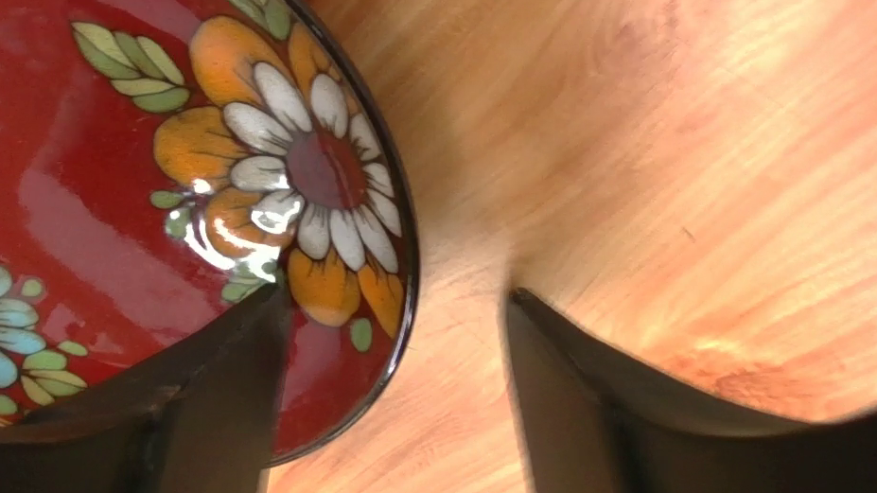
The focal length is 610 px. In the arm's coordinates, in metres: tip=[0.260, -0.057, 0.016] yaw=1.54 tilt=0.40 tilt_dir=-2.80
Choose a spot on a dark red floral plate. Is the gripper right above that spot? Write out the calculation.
Dark red floral plate: pixel (97, 154)
Where the gripper would land: (392, 297)
Error right in the picture ~ -0.067 m
Error up in the picture ~ 0.036 m
Picture right, in the arm's axes = (cos(yaw), sin(yaw)) = (cos(1.54), sin(1.54)) = (0.031, 1.000)
Picture up, in the arm's axes = (-sin(yaw), cos(yaw)) = (-1.000, 0.031)
Move = error right * picture right + error up * picture up = -0.067 * (0.031, 1.000) + 0.036 * (-1.000, 0.031) = (-0.038, -0.066) m
Target = tip + move = (0.260, -0.057) + (-0.038, -0.066) = (0.222, -0.123) m
Length of the move = sqrt((-0.038)**2 + (-0.066)**2) = 0.076 m
Lined up (within 0.02 m)? 0.076 >= 0.02, so no
